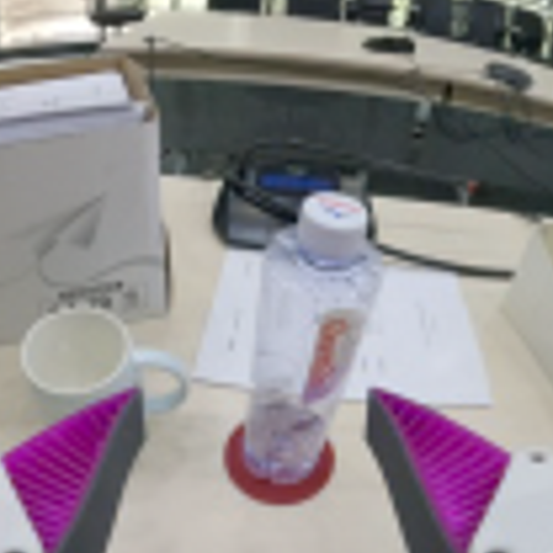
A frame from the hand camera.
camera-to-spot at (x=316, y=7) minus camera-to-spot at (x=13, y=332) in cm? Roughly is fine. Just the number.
356

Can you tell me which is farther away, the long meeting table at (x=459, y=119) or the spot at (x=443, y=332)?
long meeting table at (x=459, y=119)

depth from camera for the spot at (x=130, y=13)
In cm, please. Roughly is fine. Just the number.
365

